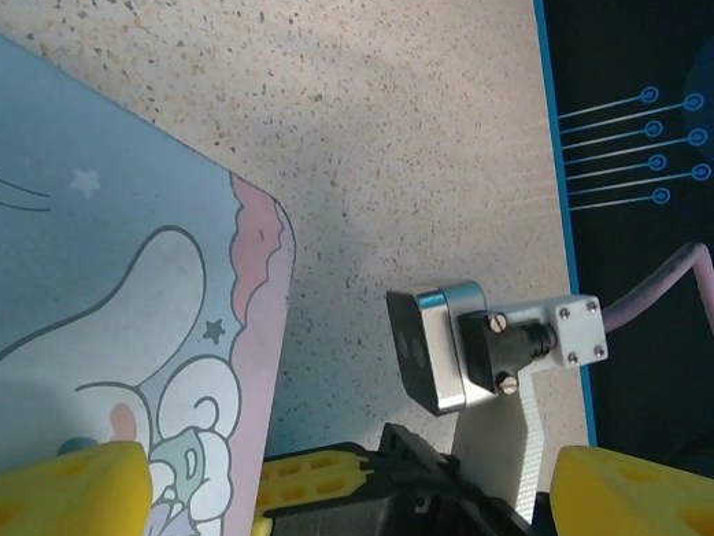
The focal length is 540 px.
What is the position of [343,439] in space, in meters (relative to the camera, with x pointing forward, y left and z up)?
(0.267, 0.007, -0.086)

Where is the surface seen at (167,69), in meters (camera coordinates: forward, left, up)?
(0.203, 0.073, 0.076)

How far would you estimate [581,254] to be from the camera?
649 millimetres

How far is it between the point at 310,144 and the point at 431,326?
0.137 m

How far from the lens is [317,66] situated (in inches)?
10.88

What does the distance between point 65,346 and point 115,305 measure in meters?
0.012

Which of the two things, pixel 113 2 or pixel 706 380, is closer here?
pixel 113 2

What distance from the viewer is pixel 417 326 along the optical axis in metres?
0.169

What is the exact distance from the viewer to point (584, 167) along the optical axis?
2.089 feet

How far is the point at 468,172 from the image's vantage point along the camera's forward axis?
1.350 ft

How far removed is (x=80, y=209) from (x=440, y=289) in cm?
10.8

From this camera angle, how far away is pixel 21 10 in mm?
162

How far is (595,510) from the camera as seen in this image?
0.079m

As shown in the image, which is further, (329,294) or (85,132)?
(329,294)

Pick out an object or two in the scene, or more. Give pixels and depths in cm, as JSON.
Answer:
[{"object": "small silver block", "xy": [440, 350], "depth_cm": 16.5}]

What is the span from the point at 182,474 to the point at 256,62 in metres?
0.192

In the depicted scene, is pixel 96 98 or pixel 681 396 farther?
pixel 681 396

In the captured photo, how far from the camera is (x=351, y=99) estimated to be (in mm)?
298
